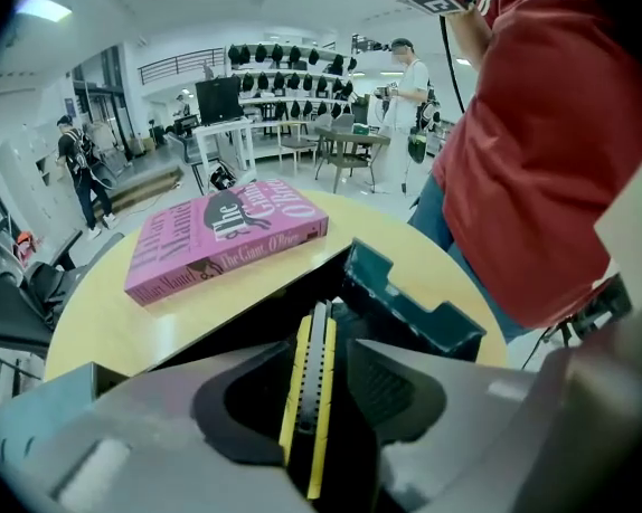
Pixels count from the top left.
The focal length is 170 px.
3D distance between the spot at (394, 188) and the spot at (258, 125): 203 cm
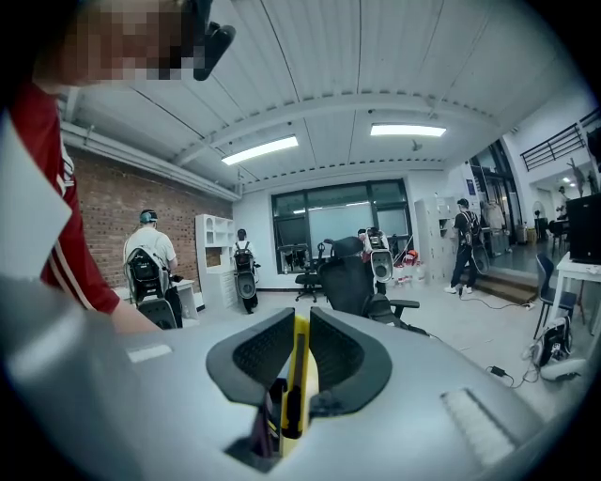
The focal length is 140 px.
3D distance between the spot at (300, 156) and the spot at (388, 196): 236 cm
